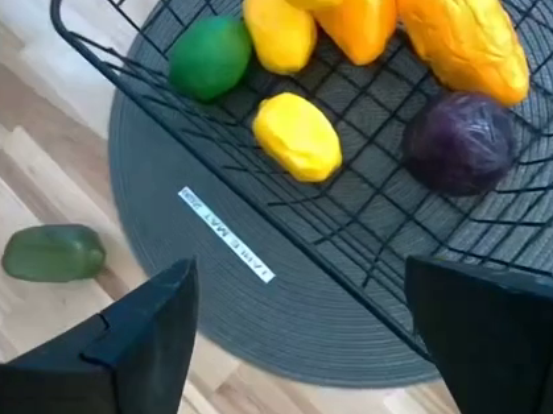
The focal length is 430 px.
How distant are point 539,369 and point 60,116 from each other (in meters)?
0.388

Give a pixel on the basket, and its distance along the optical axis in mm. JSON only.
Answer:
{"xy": [388, 247], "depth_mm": 305}

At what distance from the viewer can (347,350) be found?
0.994ft

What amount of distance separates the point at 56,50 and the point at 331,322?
329 millimetres

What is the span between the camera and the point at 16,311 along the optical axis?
34.6 centimetres

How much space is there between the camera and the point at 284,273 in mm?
315

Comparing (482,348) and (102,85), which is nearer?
(482,348)

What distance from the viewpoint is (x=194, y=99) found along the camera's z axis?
0.316 m

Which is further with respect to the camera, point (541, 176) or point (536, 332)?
point (541, 176)

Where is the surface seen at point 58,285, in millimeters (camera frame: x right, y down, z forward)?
(-178, 64, 343)

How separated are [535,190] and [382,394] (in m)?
0.167

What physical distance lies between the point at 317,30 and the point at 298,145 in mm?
112

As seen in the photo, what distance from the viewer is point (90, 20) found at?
1.208ft

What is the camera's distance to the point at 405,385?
29.5 centimetres

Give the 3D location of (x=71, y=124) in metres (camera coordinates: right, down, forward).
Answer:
(-0.175, -0.071, 0.359)

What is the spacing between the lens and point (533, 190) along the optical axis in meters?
0.269

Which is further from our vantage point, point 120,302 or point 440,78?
point 440,78

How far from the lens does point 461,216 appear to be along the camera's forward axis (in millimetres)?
301
